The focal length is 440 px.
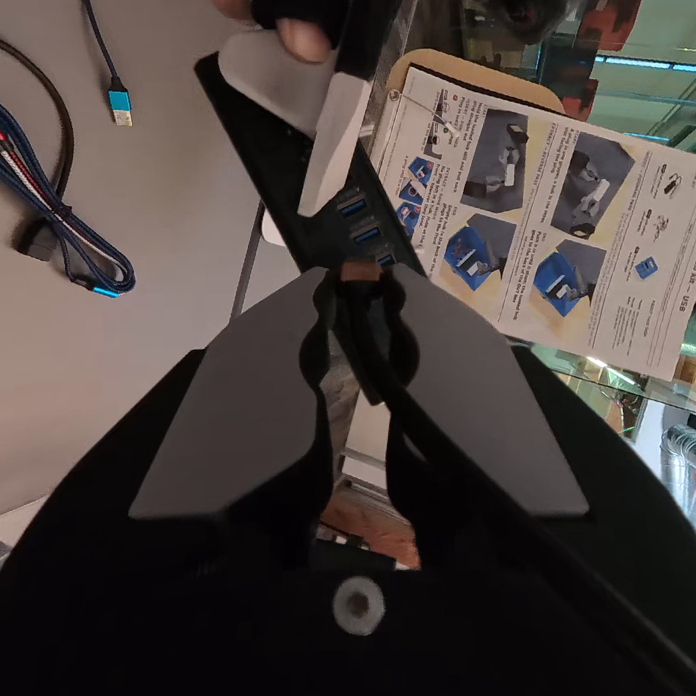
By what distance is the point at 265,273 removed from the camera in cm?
63.7

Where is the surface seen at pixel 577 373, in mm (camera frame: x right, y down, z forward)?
(2257, 215, 4268)

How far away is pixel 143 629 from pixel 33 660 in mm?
13

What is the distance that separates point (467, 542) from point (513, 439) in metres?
0.021

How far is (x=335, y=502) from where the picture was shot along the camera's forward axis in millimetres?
3198

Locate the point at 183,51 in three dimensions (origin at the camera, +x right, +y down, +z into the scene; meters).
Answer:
(-0.148, -0.270, 0.376)

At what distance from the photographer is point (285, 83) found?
0.161 meters

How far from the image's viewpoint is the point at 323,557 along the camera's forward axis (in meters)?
0.965

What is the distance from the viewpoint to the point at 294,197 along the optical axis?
183 mm

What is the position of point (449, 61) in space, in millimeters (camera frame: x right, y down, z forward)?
(127, -358, 503)

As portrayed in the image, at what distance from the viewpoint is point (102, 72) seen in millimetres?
319

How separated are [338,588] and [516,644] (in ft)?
0.066

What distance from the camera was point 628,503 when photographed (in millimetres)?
66

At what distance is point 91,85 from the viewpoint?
31.5cm

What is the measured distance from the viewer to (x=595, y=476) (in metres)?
0.070
